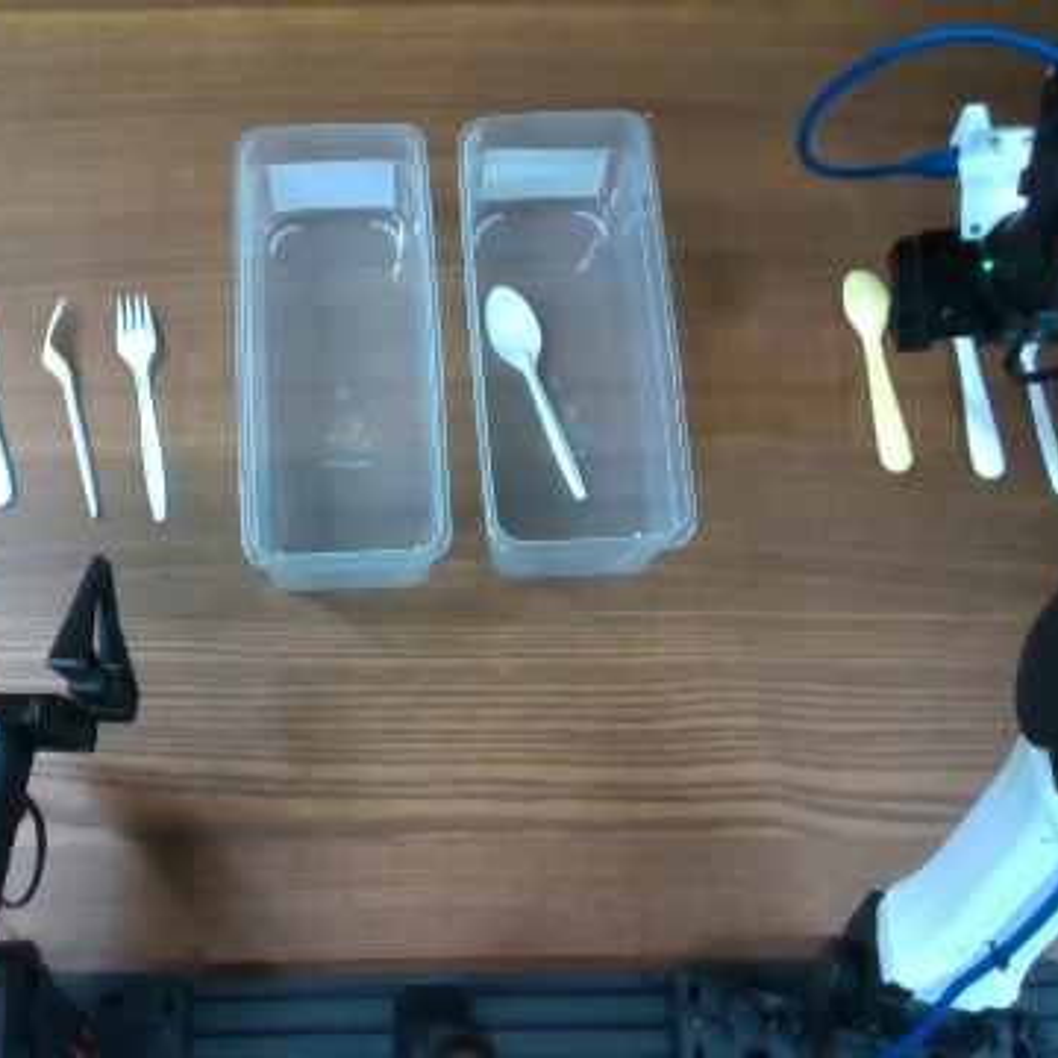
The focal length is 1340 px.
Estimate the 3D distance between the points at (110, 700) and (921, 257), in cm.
53.0
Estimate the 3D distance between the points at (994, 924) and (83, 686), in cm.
45.2
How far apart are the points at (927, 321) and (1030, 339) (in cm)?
6.3
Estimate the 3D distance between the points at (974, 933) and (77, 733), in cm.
45.0
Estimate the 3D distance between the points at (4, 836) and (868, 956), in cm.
45.0
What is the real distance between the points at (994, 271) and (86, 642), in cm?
53.1
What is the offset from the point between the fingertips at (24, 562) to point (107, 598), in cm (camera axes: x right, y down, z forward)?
5.0, 1.9, -2.0
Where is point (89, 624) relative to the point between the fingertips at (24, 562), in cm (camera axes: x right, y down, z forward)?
4.8, 3.1, -5.3
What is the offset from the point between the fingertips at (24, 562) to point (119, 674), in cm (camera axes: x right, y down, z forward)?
5.8, 5.9, -2.7
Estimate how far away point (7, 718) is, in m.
0.674
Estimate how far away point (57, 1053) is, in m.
0.723
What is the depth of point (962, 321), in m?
0.785
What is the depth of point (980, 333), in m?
0.784
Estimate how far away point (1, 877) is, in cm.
67.7
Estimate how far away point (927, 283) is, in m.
0.788
